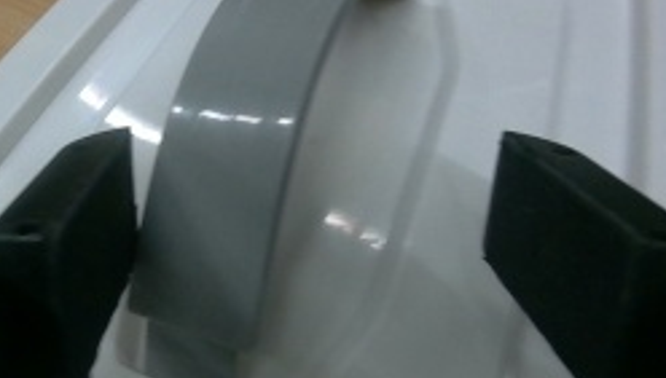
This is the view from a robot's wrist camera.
What's nearer the camera in this picture, the grey handle near [264, 156] or the white lid near [613, 65]?
=> The grey handle
What depth does the camera see the spot at [619, 140] at?
=> 150 mm
How far into the scene is the spot at [251, 71], counting from the camera?
=> 102 mm
Is the spot at [71, 116] in front of the spot at [267, 178], as seen from the camera? Answer yes or no.
=> No
Tell me how far into the scene the spot at [656, 159] sits, measured from the camera.
=> 138 mm
Find the difference in distance from the camera, the spot at [345, 132] versus the spot at [261, 113].
=> 45 mm
